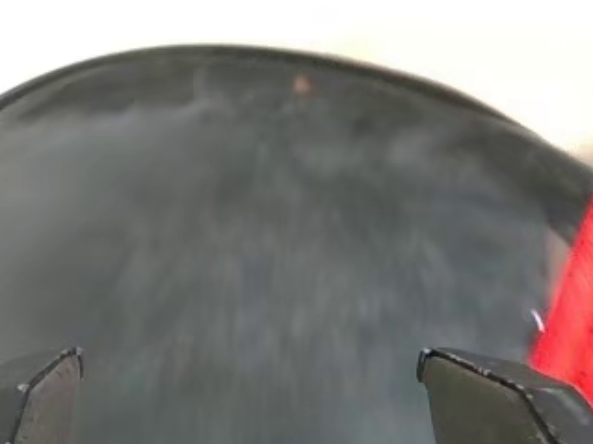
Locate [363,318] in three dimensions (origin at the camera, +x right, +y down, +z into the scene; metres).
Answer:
(0.016, 0.024, 0.182)

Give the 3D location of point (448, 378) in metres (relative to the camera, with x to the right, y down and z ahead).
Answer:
(0.020, 0.021, 0.100)

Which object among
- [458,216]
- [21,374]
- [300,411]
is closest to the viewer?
[21,374]

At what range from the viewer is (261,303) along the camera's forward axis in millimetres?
179

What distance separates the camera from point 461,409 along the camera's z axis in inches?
3.68

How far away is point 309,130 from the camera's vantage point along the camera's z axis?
0.24 meters

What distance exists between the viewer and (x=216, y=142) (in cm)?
23.2

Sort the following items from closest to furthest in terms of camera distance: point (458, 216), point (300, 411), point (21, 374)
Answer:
point (21, 374) → point (300, 411) → point (458, 216)

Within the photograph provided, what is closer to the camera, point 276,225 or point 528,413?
point 528,413

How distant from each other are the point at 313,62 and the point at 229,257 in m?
0.11

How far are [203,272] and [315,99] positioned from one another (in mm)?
94

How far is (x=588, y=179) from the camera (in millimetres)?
222

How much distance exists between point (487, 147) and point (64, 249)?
0.444 feet

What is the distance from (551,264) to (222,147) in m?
0.10

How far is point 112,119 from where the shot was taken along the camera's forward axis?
0.768ft

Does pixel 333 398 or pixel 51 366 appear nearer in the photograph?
pixel 51 366

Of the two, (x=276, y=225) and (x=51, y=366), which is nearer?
(x=51, y=366)

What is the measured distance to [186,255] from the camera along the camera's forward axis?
0.19 m

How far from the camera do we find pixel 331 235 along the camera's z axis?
206mm

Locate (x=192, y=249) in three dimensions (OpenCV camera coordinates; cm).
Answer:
(-2.8, 0.7, 19.2)

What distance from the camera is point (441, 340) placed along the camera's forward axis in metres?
0.18

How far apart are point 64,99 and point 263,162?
0.07 meters

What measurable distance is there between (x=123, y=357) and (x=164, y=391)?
0.044 ft
